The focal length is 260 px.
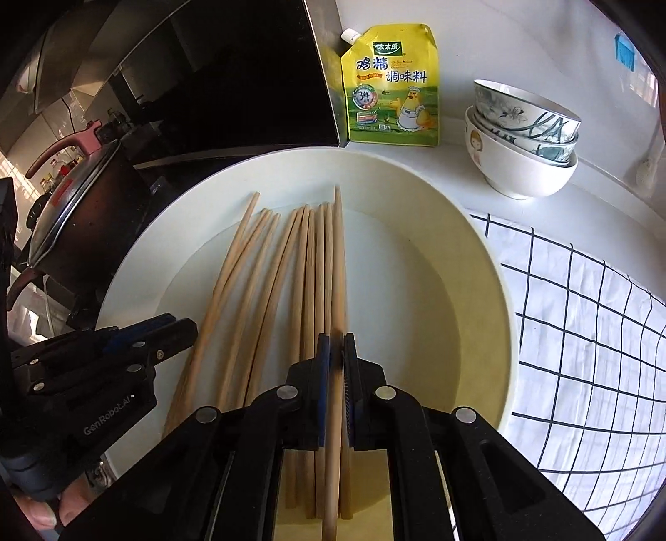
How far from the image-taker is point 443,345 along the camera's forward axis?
0.149 meters

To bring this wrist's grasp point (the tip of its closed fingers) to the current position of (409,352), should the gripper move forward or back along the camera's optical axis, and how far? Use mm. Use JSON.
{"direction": "forward", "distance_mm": 22}

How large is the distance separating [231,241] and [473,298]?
0.207 meters

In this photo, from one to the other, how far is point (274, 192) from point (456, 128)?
255 millimetres

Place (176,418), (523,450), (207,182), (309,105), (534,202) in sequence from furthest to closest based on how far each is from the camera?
1. (309,105)
2. (534,202)
3. (207,182)
4. (176,418)
5. (523,450)

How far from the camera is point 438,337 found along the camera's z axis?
5.96 inches

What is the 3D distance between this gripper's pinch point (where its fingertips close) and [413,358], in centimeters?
5.3

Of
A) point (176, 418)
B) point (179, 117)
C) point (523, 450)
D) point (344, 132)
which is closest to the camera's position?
point (523, 450)

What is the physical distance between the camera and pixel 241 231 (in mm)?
217

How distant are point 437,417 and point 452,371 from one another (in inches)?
3.23

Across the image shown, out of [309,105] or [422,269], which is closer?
[422,269]

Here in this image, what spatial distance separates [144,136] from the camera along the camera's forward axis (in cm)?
40.9

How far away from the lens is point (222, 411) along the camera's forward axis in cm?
14.7

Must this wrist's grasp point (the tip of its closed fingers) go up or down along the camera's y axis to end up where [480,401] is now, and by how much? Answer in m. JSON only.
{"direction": "down", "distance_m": 0.020}

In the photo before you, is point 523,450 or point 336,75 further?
point 336,75

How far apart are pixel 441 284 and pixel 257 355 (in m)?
0.136

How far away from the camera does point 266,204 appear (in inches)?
9.07

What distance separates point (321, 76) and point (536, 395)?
37.0 centimetres

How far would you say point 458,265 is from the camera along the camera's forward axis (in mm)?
143

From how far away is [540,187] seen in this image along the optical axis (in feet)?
0.576

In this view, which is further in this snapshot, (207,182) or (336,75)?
(336,75)

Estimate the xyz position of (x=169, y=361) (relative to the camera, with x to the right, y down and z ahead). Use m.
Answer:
(-0.138, 0.065, 0.175)

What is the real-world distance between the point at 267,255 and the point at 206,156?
1.139 ft

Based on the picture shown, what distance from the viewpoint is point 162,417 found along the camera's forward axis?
0.151 metres

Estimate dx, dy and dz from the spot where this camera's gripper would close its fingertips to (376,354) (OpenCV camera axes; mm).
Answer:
(25, 7, 25)

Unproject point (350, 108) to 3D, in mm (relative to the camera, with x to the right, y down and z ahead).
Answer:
(22, -239, 289)

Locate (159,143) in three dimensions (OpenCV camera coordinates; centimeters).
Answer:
(-40.2, -32.3, 41.8)
